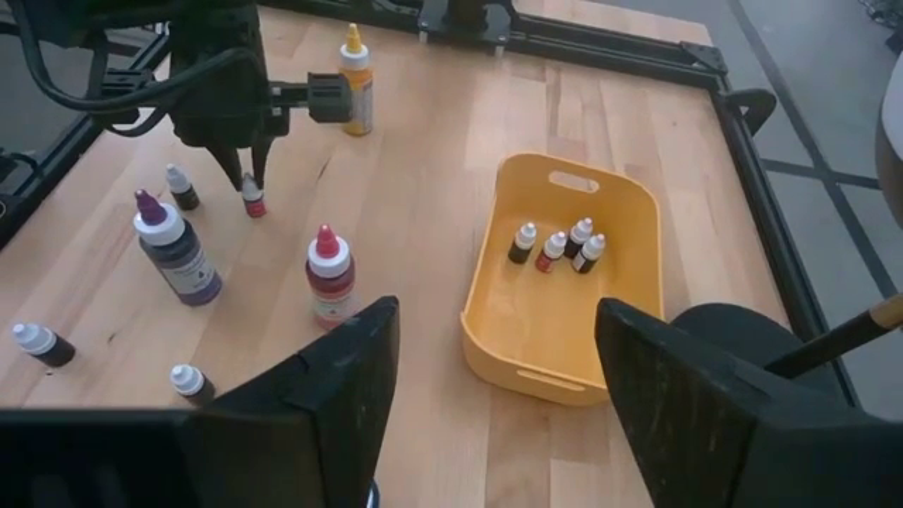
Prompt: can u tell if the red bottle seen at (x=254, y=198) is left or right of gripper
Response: left

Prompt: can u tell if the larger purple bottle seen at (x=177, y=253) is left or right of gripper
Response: left

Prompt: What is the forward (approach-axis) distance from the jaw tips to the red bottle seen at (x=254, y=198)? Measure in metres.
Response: around 0.308 metres

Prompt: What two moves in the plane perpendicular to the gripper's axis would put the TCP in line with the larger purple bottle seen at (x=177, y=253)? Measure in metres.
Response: left 0.204 metres, down 0.058 metres

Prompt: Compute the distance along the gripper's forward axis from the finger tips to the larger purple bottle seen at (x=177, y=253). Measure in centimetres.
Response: around 20.3 centimetres

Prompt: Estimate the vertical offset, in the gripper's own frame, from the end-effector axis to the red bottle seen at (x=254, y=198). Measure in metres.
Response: down 0.045 metres

